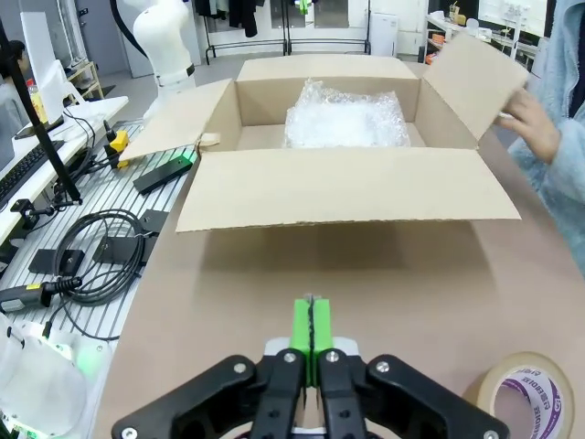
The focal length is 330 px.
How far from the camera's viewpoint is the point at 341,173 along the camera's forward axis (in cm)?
32.7

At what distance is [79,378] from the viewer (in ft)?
1.274

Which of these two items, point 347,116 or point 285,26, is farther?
point 285,26

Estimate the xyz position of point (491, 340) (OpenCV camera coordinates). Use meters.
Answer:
(0.211, 0.121, 0.288)

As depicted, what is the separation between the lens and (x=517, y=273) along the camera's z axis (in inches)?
13.54

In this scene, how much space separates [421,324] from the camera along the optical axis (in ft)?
1.026

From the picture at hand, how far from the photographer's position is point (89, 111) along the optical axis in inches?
39.52

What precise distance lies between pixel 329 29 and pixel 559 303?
4216 mm

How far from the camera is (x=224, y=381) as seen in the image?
0.089 m

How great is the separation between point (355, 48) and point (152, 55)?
12.270 ft

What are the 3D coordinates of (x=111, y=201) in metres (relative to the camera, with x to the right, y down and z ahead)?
(-0.449, -0.063, 0.718)

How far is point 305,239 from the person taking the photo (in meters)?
0.407

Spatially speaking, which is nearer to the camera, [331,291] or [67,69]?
[331,291]

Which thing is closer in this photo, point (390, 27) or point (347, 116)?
point (347, 116)

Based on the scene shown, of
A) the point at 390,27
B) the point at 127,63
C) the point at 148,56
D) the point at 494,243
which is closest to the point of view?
the point at 494,243

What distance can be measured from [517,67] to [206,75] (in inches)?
142.40

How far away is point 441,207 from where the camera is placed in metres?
0.288

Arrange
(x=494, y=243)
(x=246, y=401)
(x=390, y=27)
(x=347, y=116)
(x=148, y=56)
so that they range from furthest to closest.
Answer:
1. (x=390, y=27)
2. (x=148, y=56)
3. (x=347, y=116)
4. (x=494, y=243)
5. (x=246, y=401)

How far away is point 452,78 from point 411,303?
373 mm

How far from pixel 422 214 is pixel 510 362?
6.30 inches

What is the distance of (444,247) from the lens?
0.384 m

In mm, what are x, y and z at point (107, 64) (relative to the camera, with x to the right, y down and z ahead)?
(-2768, -2425, 3875)

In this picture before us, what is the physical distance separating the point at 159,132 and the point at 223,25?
4.018 m
